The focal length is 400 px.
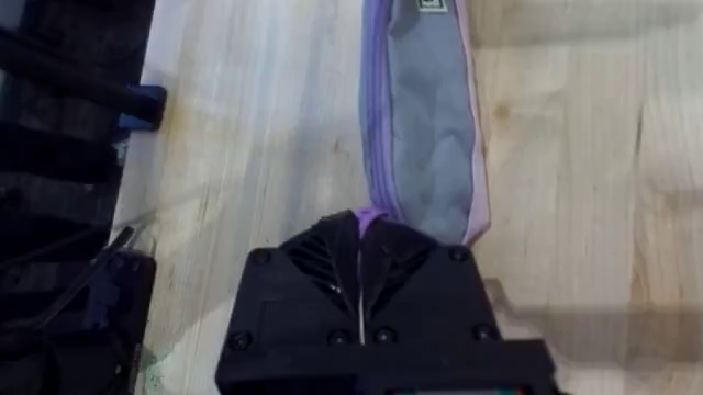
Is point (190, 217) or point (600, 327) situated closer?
point (600, 327)

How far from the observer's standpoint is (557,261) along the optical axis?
0.263m

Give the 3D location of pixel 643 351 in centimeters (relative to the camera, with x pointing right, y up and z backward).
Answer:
(17.1, -9.6, -24.0)

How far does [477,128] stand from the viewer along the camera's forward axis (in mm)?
256

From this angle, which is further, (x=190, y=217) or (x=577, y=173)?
(x=190, y=217)

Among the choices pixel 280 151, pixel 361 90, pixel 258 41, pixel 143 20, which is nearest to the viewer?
pixel 361 90

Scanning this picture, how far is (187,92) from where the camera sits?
1.312 feet

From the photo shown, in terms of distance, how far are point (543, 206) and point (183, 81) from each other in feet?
1.144

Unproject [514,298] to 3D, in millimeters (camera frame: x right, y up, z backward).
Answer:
(106, -72, -269)

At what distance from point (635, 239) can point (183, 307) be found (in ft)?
1.172

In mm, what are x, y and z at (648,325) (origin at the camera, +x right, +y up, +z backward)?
(175, -80, -241)

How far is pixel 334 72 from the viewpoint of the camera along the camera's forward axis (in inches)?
13.54

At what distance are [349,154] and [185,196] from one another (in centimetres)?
17.0

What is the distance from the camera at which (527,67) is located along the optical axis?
11.33 inches

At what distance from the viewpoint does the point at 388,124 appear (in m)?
0.216

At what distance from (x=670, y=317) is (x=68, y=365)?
1.422ft

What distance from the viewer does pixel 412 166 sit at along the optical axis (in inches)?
8.92

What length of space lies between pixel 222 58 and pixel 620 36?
331mm

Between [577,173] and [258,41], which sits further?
[258,41]

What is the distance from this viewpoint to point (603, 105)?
0.875 feet

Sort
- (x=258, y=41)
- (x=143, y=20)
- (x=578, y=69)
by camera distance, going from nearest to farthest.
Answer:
(x=578, y=69)
(x=258, y=41)
(x=143, y=20)

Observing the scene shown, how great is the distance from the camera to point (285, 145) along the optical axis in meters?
0.351

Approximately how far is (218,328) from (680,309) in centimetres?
33.4
